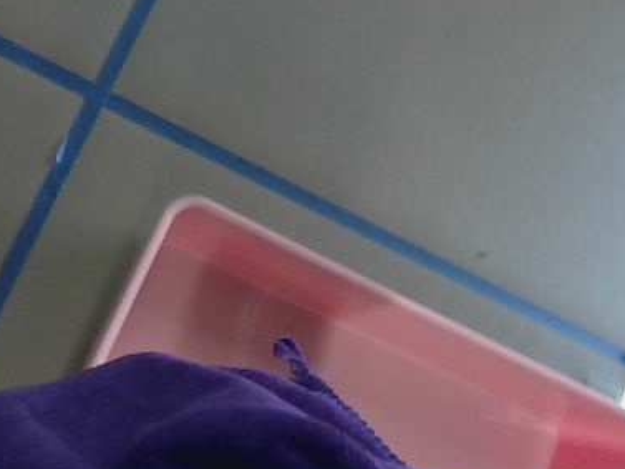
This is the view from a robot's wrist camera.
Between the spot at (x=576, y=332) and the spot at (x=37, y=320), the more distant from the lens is the spot at (x=576, y=332).
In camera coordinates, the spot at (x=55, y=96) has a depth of 41.5 cm.
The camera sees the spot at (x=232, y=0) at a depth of 45.6 cm.
